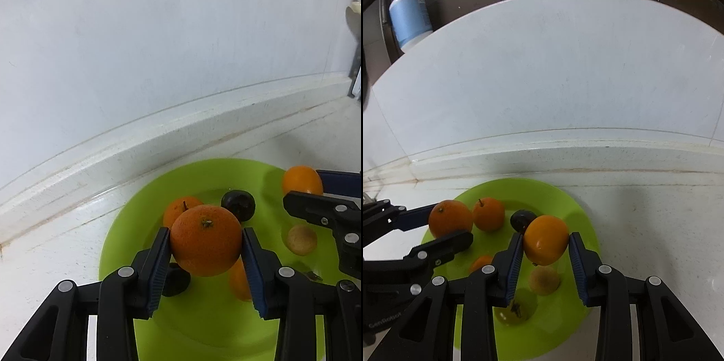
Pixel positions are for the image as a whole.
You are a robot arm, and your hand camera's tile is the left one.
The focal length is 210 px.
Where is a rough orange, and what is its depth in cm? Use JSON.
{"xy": [205, 245], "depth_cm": 9.4}
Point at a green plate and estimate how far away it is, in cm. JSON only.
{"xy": [126, 221], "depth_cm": 17.2}
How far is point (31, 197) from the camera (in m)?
0.163
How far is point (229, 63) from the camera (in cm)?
20.7
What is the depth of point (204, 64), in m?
0.193
